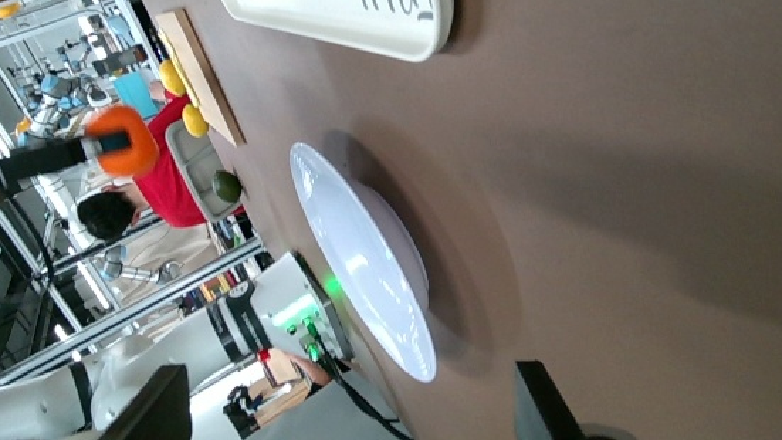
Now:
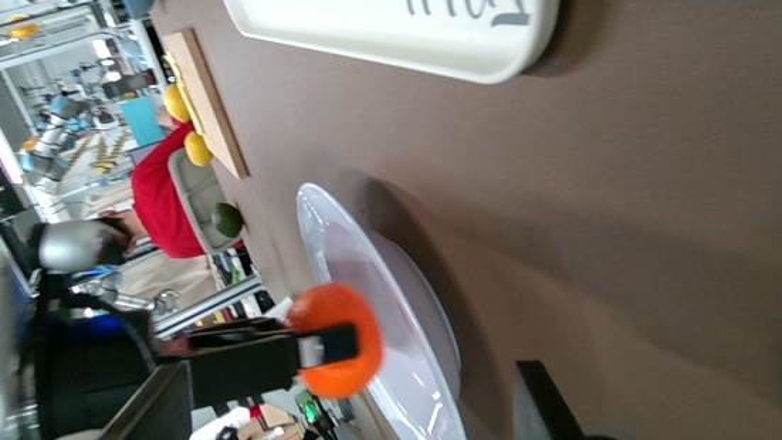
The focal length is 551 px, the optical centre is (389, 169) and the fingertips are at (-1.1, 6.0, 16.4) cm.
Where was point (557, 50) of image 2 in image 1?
[457, 36]
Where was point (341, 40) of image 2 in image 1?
[315, 26]
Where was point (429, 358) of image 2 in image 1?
[403, 281]
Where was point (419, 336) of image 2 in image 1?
[395, 265]
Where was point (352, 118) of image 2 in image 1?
[330, 88]
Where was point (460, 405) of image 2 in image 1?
[427, 313]
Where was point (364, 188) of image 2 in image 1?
[344, 144]
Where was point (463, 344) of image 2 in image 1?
[428, 266]
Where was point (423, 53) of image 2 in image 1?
[375, 38]
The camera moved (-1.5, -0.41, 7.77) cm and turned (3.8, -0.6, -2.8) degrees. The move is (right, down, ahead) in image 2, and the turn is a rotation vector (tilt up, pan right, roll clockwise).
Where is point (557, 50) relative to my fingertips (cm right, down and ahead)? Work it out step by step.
In image 1: (457, 36)
Lens distortion: small
Without the rotation = (457, 36) rotated by (-3.8, 0.6, 2.8) degrees = (467, 78)
Disparity in x = 467 − 557 = -90 px
Pixels from centre = 467 − 389 = 78 px
Depth = (focal length × move right − pixels from centre × move ahead) / disparity = (551 × (-1.5) − 78 × 7.77) / (-90) = (-826.5 − 606.06) / (-90) = -1432.56 / (-90) = 15.9 cm
Right of the camera = (x − centre x) × depth / focal length = (557 − 389) × 15.9 / 551 = 4.8 cm
Down from the camera = (y − centre y) × depth / focal length = (50 − 169) × 15.9 / 551 = -3.4 cm
Offset = (right, down, depth) − fingertips = (4.8, -3.4, 15.9) − (-1.1, 6.0, 16.4) = (5.9, -9.4, -0.5) cm
Between the fingers? no
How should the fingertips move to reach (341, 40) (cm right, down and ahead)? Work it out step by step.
In image 1: (315, 26)
Lens distortion: small
Without the rotation = (315, 26) rotated by (-3.8, 0.6, 2.8) degrees = (328, 61)
Disparity in y = 61 − 40 = 21 px
Pixels from centre = 61 − 169 = -108 px
Depth = (focal length × move down − pixels from centre × move ahead) / disparity = (551 × (-0.41) − (-108) × 7.77) / 21 = (-225.91 − (-839.16)) / 21 = 613.25 / 21 = 29.2 cm
Right of the camera = (x − centre x) × depth / focal length = (341 − 389) × 29.2 / 551 = -2.5 cm
Down from the camera = (y − centre y) × depth / focal length = (40 − 169) × 29.2 / 551 = -6.8 cm
Offset = (right, down, depth) − fingertips = (-2.5, -6.8, 29.2) − (-1.1, 6.0, 16.4) = (-1.4, -12.8, 12.8) cm
Between the fingers? no
